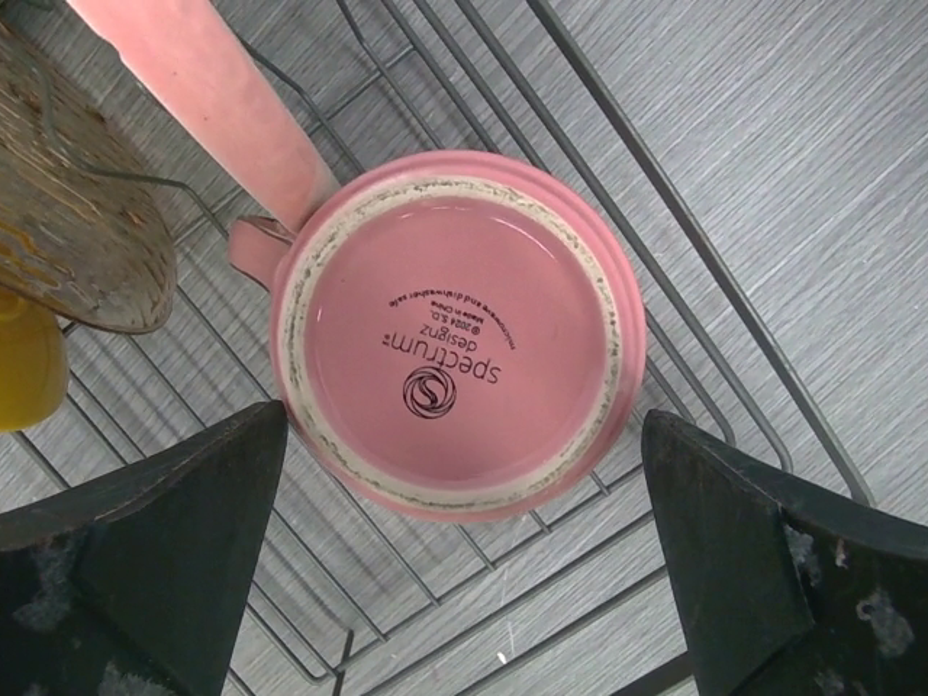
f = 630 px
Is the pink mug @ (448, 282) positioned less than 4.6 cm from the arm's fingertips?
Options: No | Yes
Yes
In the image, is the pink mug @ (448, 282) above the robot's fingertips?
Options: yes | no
yes
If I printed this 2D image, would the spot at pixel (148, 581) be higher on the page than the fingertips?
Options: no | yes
no
